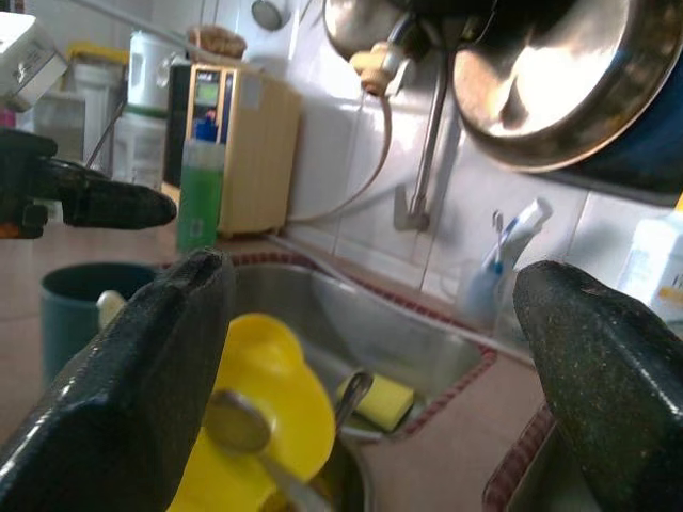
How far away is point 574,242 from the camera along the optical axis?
55.6 centimetres

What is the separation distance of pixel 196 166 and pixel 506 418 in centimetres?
51.7

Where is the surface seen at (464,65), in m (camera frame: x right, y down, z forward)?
(0.165, -0.246, 0.573)

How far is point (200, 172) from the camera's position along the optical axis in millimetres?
629

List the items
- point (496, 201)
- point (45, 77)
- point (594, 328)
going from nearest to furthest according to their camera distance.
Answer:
point (594, 328), point (45, 77), point (496, 201)

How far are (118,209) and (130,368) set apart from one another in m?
0.233

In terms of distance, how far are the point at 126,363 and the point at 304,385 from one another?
223 mm

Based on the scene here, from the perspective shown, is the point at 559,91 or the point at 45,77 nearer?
the point at 45,77

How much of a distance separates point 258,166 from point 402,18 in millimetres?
356

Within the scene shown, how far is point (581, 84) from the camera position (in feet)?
1.490

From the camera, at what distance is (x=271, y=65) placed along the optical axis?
0.880 meters

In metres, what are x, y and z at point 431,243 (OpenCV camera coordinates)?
(0.143, -0.007, 0.686)

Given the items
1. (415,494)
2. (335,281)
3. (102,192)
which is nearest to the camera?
(102,192)

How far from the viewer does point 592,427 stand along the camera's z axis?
0.073m

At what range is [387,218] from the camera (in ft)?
2.406

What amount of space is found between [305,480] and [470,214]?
20.18 inches

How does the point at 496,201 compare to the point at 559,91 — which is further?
the point at 496,201

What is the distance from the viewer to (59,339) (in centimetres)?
25.6

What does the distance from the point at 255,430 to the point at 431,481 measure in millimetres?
132

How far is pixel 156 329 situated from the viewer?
0.208 ft

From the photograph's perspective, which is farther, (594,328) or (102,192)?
(102,192)

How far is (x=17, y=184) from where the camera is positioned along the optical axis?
227mm

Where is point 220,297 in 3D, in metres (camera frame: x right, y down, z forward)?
(-0.025, 0.010, 0.088)
